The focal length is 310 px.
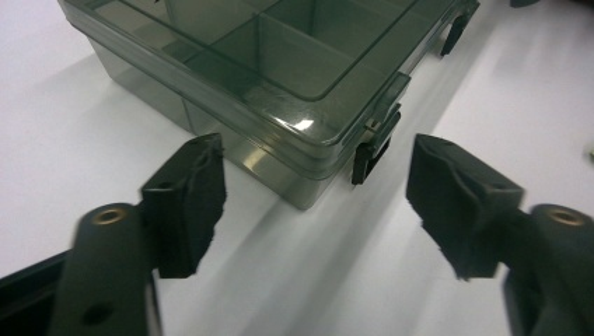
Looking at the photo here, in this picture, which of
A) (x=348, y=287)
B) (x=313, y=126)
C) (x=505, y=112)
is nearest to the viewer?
(x=313, y=126)

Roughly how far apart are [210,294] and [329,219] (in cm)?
5.4

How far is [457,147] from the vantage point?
89 mm

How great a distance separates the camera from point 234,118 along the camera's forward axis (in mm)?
102

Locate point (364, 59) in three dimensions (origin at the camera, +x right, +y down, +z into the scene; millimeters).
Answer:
(24, -39, 109)

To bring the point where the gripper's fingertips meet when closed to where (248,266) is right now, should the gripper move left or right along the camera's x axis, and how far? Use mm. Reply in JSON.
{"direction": "left", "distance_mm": 23}

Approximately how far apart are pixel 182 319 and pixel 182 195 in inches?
2.22

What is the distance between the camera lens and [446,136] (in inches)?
6.24

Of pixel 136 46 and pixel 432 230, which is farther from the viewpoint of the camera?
pixel 136 46

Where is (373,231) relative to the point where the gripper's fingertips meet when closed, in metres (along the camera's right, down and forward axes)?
(0.027, 0.031, 0.018)

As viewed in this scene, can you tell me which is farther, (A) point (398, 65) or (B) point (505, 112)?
(B) point (505, 112)

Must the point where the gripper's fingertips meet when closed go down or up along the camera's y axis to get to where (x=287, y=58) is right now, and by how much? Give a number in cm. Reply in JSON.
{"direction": "up", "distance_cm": 3.6}

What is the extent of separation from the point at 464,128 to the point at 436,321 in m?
0.102

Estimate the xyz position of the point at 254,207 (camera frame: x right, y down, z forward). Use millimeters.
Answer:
(-18, 16, 127)

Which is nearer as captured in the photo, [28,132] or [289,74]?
[289,74]

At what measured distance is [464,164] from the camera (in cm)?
7.9

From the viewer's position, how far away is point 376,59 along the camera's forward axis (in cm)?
11.0

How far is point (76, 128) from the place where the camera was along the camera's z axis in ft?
0.463

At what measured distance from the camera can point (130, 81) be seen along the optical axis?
0.468 ft

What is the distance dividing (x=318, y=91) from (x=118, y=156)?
3.76 inches

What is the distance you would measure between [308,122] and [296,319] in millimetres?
68

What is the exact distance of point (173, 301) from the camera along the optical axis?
105 mm

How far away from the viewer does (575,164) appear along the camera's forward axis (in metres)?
0.155

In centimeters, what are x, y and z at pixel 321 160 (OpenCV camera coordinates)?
(0.7, -0.2, 9.3)

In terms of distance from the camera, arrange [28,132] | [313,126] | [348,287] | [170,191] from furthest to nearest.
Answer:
[28,132]
[348,287]
[313,126]
[170,191]

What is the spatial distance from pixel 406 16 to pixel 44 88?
0.580 ft

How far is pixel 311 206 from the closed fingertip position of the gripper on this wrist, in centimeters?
2.9
